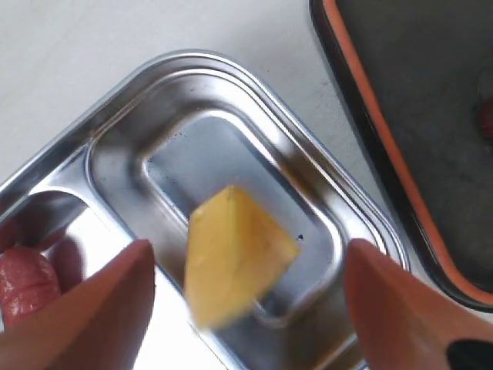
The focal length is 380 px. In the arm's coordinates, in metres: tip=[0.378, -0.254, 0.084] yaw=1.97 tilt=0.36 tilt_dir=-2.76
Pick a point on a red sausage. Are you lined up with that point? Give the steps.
Red sausage: pixel (29, 285)
Spot straight below the gripper: (247, 225)
Error right in the picture ≈ -0.109 m
Error up in the picture ≈ -0.026 m
Picture right, in the arm's axes = (cos(yaw), sin(yaw)) = (cos(1.97), sin(1.97)) = (-0.389, 0.921)
Picture up, in the arm's axes = (-sin(yaw), cos(yaw)) = (-0.921, -0.389)
Move = error right × picture right + error up × picture up = -0.109 × (-0.389, 0.921) + (-0.026) × (-0.921, -0.389) = (0.066, -0.090) m
Target = tip + move = (0.378, -0.254) + (0.066, -0.090) = (0.444, -0.344) m
Distance to move = √(0.066² + (-0.090)²) = 0.112 m
Lined up (within 0.02 m)? 0.112 ≥ 0.02, so no
